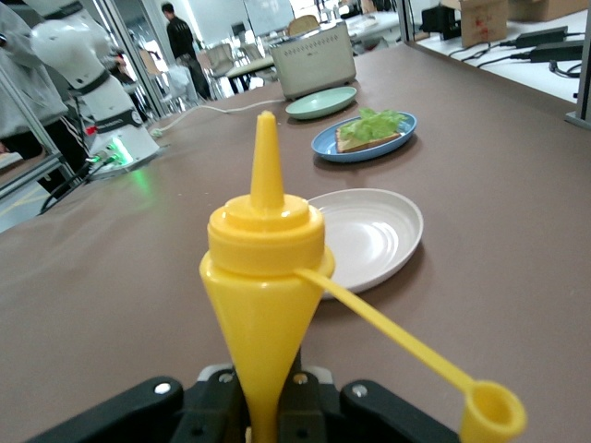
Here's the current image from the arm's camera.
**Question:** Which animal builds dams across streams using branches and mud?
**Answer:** Beavers build dams across streams using branches and mud.

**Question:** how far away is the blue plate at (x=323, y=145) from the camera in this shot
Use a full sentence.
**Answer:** The photo places the blue plate at (x=323, y=145) at a depth of 27.5 in.

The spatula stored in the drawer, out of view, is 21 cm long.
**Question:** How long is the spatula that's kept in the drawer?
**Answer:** The spatula in the drawer is 21 cm long.

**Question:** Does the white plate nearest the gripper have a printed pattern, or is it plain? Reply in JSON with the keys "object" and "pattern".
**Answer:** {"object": "white plate", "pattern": "plain"}

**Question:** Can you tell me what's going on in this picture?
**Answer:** A gripper holds a yellow squeeze bottle over a brown table with plates, one of them carrying bread topped with lettuce, while a white robot arm stands to the left.

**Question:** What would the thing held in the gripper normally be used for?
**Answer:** It is a squeeze bottle, normally used for dispensing sauces or condiments.

